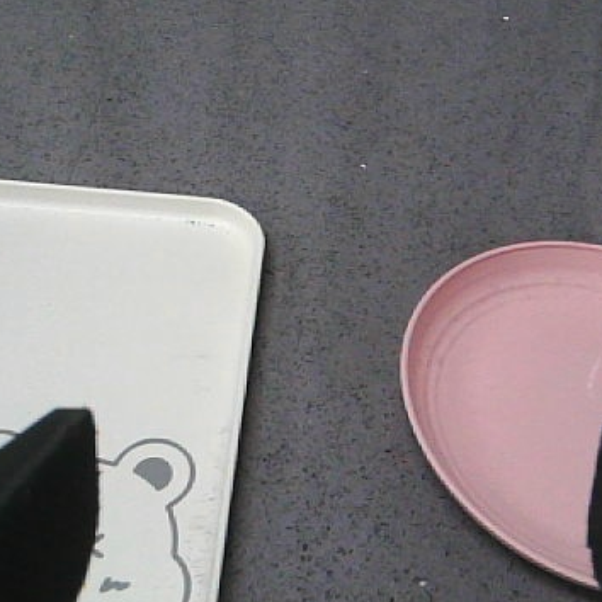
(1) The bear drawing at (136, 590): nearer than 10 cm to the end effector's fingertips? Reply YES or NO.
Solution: NO.
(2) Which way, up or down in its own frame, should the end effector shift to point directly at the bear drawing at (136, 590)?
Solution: Down.
